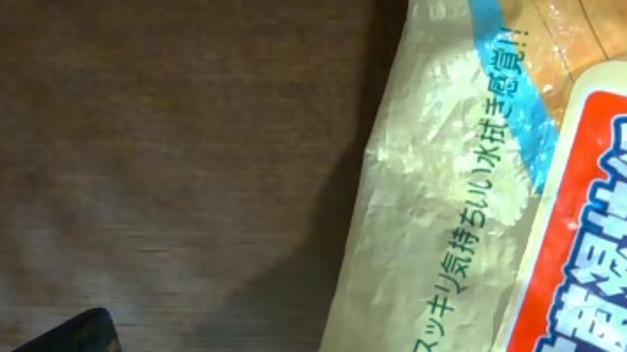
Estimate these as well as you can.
**Question:** Which is nearer to us in this shot, the spot at pixel [152, 266] or the spot at pixel [552, 50]?
**Answer:** The spot at pixel [552, 50].

**Question:** For this image, determine the depth of the spot at pixel [39, 282]. Roughly is fine.
**Answer:** 0.21m.

**Question:** Between the spot at pixel [39, 282] and the spot at pixel [268, 39], what's the distance? Roughly is fine.
**Answer:** 0.12m.

**Question:** The spot at pixel [522, 155] or the spot at pixel [18, 252]: which one is nearer the camera?
**Answer:** The spot at pixel [522, 155].

**Question:** Camera distance of the spot at pixel [268, 39]? Roughly is fine.
**Answer:** 0.16m.

**Question:** depth from camera for the spot at pixel [196, 263]
Roughly is fine.
**Answer:** 0.20m.

**Question:** How far would I have to move to get from the spot at pixel [152, 266] to the spot at pixel [18, 252] in a straight line? Roughly is fine.
**Answer:** 0.04m.

**Question:** What's the distance between the spot at pixel [196, 263] and the spot at pixel [552, 50]? Roughly is fine.
**Answer:** 0.13m.

